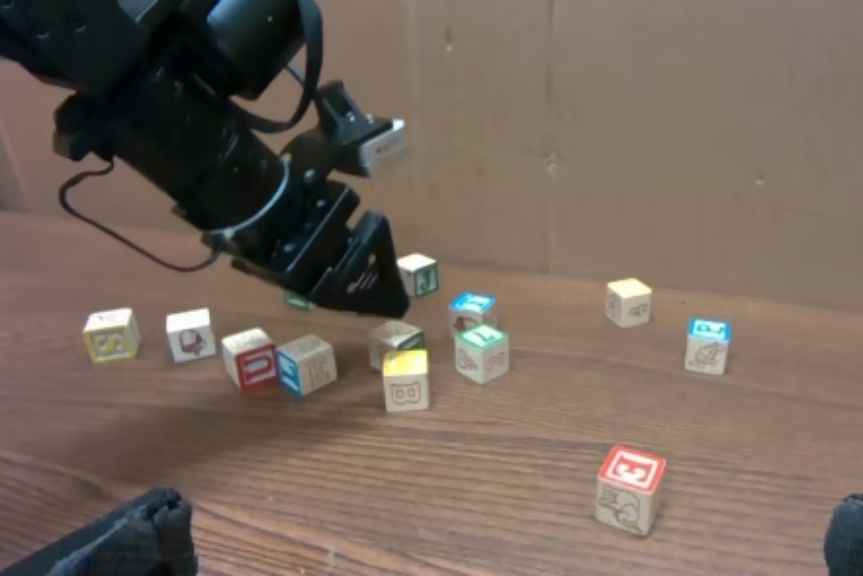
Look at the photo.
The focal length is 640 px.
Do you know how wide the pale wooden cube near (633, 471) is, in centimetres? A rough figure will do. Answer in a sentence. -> The pale wooden cube near (633, 471) is approximately 3cm in width.
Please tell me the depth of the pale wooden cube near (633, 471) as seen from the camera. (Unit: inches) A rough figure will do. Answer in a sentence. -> Relative to the camera, the pale wooden cube near (633, 471) sits at a depth of 13in.
